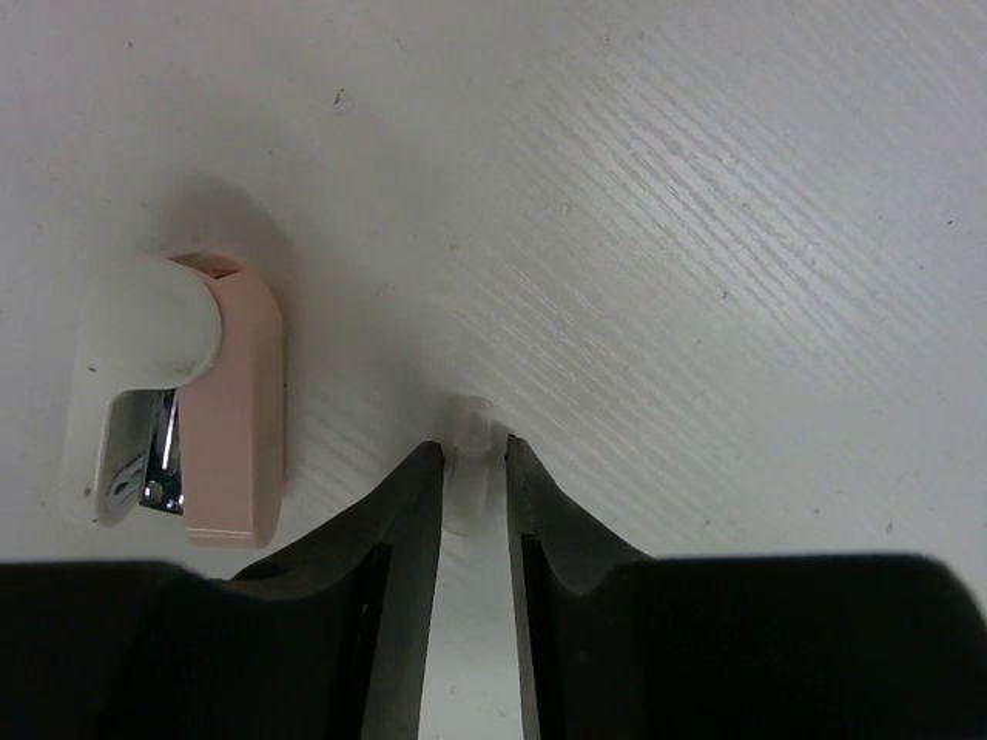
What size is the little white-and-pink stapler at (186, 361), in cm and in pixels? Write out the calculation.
Real size ≈ 5.7 cm
Edge pixels: (168, 510), (200, 253)
Size in pixels = √((200 - 168)² + (510 - 253)²) = 259 px
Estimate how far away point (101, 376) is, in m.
0.12
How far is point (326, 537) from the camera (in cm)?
8.8
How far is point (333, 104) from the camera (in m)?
0.13
